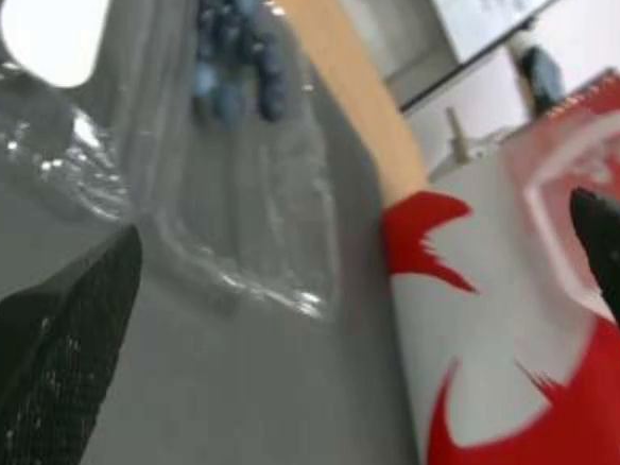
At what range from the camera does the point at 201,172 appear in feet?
0.975

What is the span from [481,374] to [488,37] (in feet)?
9.180

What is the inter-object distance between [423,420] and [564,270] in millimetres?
147

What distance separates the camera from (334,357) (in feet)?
1.218

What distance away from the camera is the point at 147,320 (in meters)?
0.224

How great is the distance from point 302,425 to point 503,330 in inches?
7.85

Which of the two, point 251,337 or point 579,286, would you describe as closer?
point 251,337

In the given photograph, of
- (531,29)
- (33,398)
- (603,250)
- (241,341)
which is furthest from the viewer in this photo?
(531,29)

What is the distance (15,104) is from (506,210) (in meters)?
0.396

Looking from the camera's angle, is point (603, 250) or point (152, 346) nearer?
point (603, 250)

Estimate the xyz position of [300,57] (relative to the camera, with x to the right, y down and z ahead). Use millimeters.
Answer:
(-9, -135, 521)

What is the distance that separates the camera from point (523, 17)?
2839mm

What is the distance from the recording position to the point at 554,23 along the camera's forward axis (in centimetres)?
291.2

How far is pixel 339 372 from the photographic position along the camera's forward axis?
0.369 m

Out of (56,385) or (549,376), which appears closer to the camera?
(56,385)

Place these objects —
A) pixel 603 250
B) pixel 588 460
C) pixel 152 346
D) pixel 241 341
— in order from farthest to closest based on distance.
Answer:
1. pixel 588 460
2. pixel 241 341
3. pixel 152 346
4. pixel 603 250

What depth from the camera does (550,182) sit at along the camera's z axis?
439 mm

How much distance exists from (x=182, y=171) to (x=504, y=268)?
28.6 cm

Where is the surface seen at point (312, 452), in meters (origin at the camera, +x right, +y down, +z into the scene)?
(0.002, 0.094, 0.305)

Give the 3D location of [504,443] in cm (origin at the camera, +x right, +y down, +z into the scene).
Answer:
(14.6, 11.7, 39.5)

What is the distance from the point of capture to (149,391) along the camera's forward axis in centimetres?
21.4

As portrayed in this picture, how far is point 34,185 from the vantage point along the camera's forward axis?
194 mm

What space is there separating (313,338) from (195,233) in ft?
0.370
